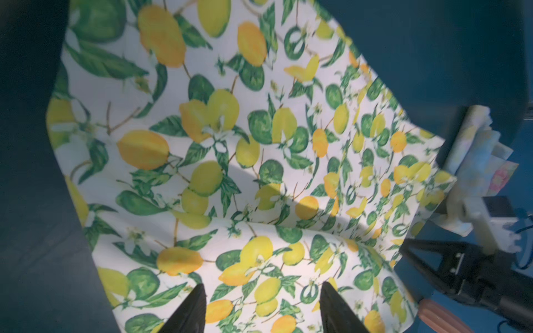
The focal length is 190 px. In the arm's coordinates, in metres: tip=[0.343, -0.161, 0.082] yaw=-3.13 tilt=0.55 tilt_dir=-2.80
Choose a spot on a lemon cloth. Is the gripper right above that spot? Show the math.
Lemon cloth: pixel (252, 174)
Going straight down, the gripper lands at: (233, 230)
Gap right in the image ~ 0.025 m
Gap up in the image ~ 0.030 m
Image right, in the arm's axes = (cos(yaw), sin(yaw)) = (cos(-3.13), sin(-3.13)) = (-1.000, -0.012)
Image up, in the arm's axes = (-sin(yaw), cos(yaw)) = (0.012, -1.000)
Move = gap right * image right + gap up * image up = 0.025 * (-1.000, -0.012) + 0.030 * (0.012, -1.000) = (-0.025, -0.030) m
Target = tip + move = (0.343, -0.161) + (-0.025, -0.030) = (0.318, -0.191) m
Length of the move = sqrt((-0.025)**2 + (-0.030)**2) = 0.039 m
Lined up (within 0.02 m)? 0.039 >= 0.02, so no
